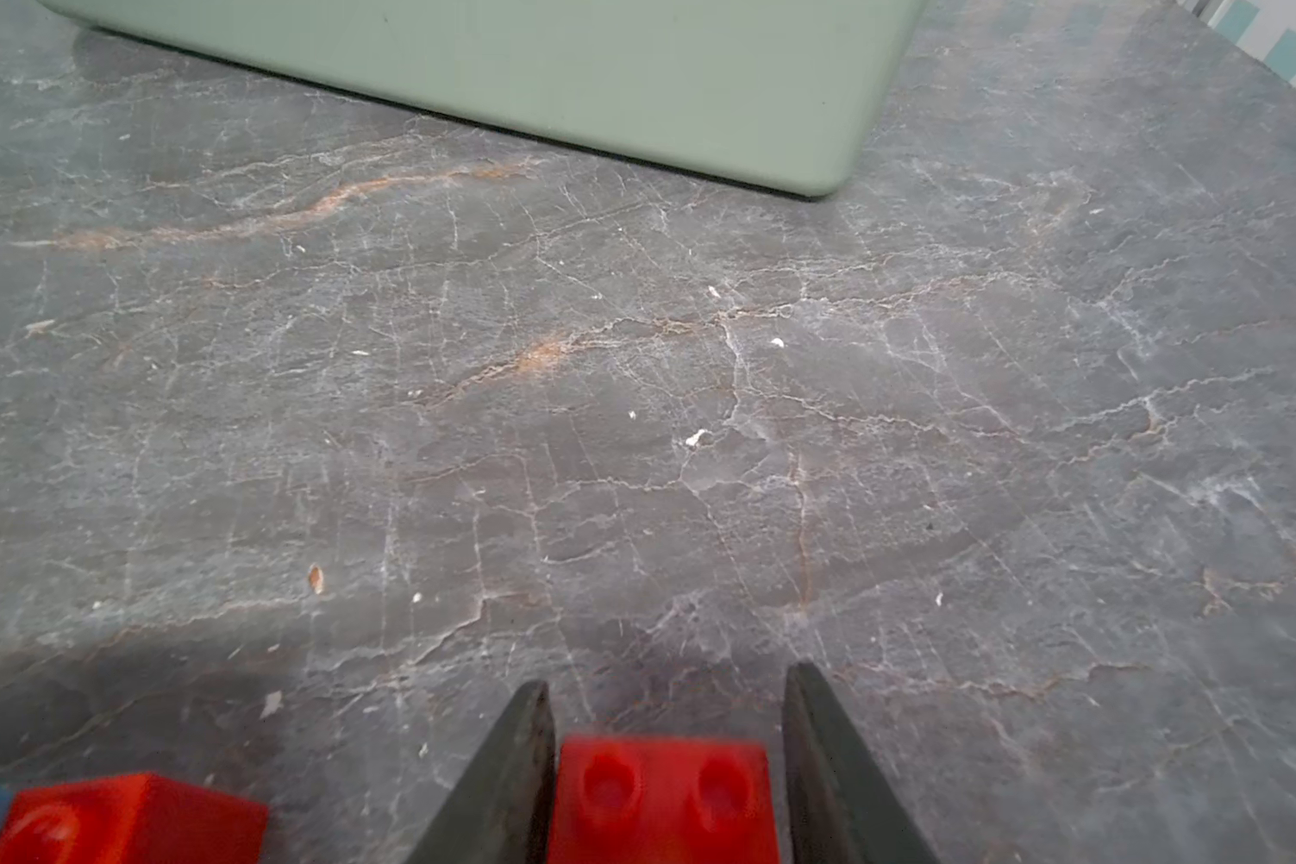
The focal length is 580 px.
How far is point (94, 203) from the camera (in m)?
0.21
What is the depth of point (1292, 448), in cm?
18.4
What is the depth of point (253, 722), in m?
0.12
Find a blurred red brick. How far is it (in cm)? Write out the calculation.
Pixel: (657, 826)
Endpoints: (551, 832), (776, 832)
Span in pixels = 776 − 551 = 225 px
Real span ≈ 2.8 cm
Depth = focal length × real span ÷ span in pixels = 580 × 2.8 ÷ 225 = 7.2 cm
